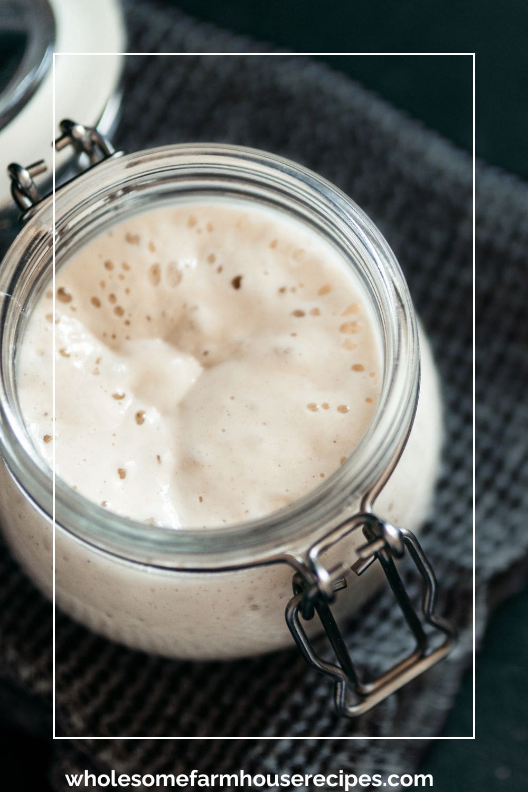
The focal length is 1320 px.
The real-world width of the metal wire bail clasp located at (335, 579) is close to 3.4 cm.
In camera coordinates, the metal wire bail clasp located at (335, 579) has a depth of 30.2 cm.
